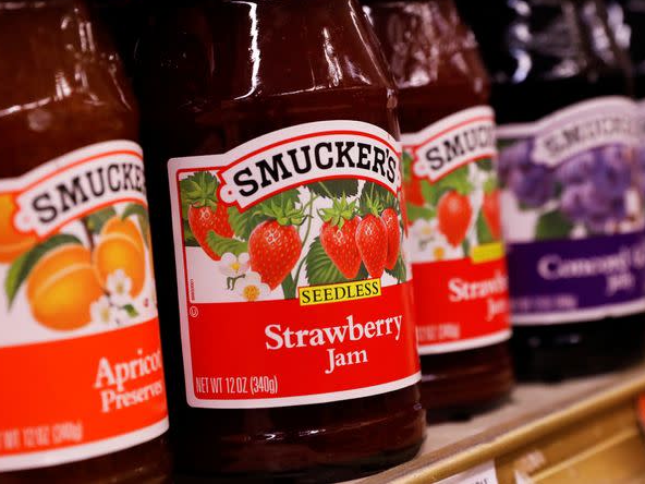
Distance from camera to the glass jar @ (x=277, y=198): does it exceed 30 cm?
yes
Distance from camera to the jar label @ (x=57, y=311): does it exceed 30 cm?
yes
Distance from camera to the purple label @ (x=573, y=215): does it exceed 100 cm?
no
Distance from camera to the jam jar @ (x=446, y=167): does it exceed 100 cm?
no
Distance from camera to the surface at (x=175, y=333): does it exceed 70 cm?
no
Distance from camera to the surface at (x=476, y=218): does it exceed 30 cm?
yes
